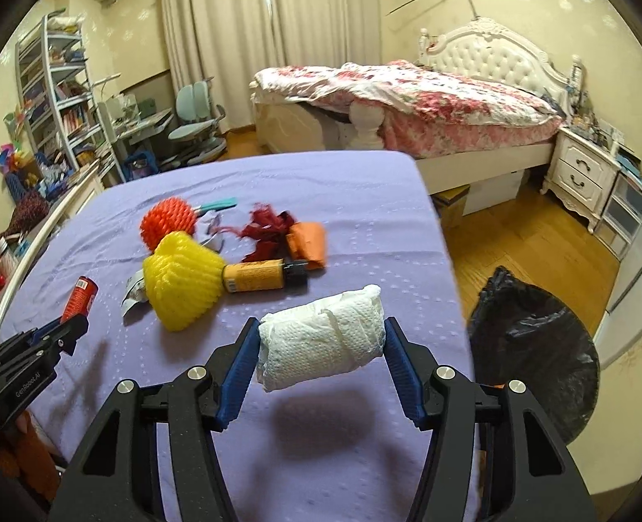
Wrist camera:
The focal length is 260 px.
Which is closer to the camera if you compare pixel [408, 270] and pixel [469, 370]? Out of pixel [408, 270] and pixel [469, 370], closest to the camera is pixel [469, 370].
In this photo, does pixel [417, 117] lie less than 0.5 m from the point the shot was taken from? No
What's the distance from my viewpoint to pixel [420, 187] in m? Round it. Measured from the camera, pixel [420, 187] is 0.29 m away.
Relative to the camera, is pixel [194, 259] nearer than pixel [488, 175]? Yes
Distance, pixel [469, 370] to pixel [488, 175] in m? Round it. Between pixel [469, 370] and pixel [488, 175], the distance is 1.20 m.
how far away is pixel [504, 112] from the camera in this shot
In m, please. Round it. Pixel [504, 112] has a depth from the camera of 0.75 m.
